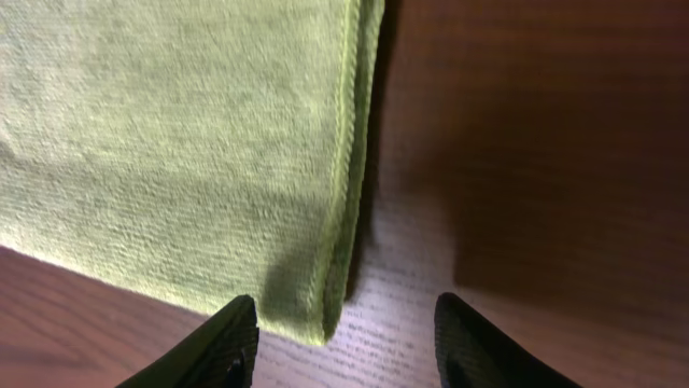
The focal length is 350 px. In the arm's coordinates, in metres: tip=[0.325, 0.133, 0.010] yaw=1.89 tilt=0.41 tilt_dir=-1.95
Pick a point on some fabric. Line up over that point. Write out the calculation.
Fabric: at (185, 102)
Where the gripper would land: (361, 287)
Gap right in the image ≈ -0.063 m
Gap up in the image ≈ 0.061 m
Image right, in the arm's axes = (cos(yaw), sin(yaw)) = (cos(1.89), sin(1.89)) = (-0.314, 0.949)
Image up, in the arm's axes = (-sin(yaw), cos(yaw)) = (-0.949, -0.314)
Move = gap right * image right + gap up * image up = -0.063 * (-0.314, 0.949) + 0.061 * (-0.949, -0.314) = (-0.038, -0.079) m
Goal = tip + move = (0.325, 0.133) + (-0.038, -0.079) = (0.287, 0.054) m
Distance to move = sqrt((-0.038)^2 + (-0.079)^2) = 0.088 m
Lined up before the move (within 0.02 m)? 0.088 >= 0.02, so no
